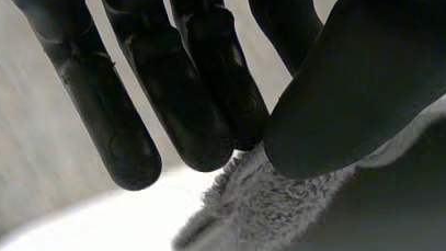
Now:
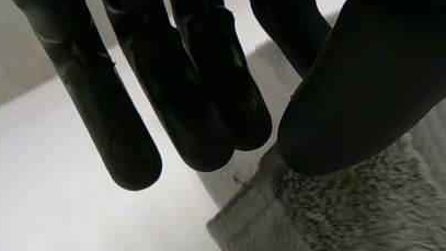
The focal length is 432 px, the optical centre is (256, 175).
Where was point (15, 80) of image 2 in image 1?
[109, 178]
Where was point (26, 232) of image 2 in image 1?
out of view
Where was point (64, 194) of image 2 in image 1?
out of view
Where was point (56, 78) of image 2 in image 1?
hidden
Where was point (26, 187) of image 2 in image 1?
out of view
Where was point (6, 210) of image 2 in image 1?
out of view
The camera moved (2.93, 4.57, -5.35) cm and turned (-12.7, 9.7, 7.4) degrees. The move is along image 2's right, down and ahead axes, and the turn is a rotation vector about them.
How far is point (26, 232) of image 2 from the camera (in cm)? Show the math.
In image 1: out of view, so can't triangulate
Depth ≈ 37.7 cm
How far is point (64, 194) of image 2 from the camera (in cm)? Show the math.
In image 1: out of view, so can't triangulate
Depth ≈ 40.8 cm
